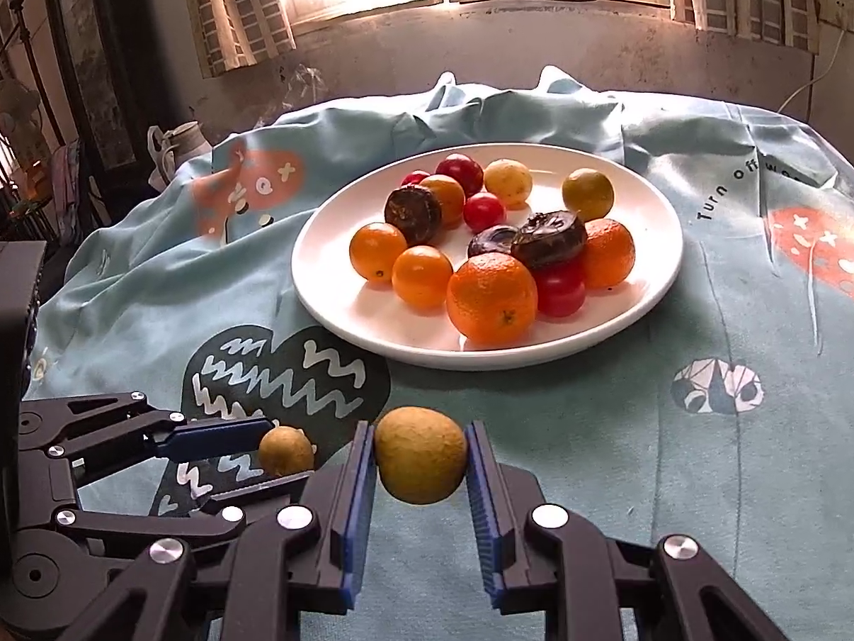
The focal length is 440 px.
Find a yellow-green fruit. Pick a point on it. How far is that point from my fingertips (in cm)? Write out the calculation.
Where the fingertips would meet: at (427, 444), depth ≈ 12.9 cm
Yellow-green fruit: at (421, 454), depth ≈ 10.8 cm
Ahead = object depth − fingertip depth = 10.8 − 12.9 = -2.1 cm
Right of the fingertips ≈ -0.2 cm
Down from the fingertips ≈ -0.3 cm
Straight-line distance = √(ahead² + right² + down²) = √((-2.1)² + (-0.2)² + (-0.3)²) = 2.1 cm
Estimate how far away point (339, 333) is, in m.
0.212
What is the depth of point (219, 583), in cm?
6.1
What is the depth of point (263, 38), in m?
0.963
